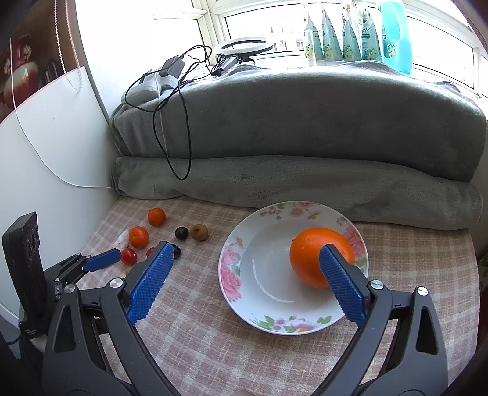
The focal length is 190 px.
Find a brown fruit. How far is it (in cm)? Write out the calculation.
Position in the image: (199, 231)
Edge pixels: (189, 232), (208, 232)
Apparent span = 208 − 189 = 19 px
True span ≈ 3.0 cm
Distance from the camera = focal length × true span ÷ apparent span = 190 × 3.0 ÷ 19 = 30.0 cm
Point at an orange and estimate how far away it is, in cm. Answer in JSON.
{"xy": [138, 235], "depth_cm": 29.1}
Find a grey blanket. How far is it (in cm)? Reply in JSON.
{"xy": [273, 135], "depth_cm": 27.0}
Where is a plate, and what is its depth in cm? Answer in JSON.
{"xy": [260, 284], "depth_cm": 21.1}
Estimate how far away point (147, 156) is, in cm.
42.4
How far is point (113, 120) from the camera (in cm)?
37.8
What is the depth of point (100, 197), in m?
0.410
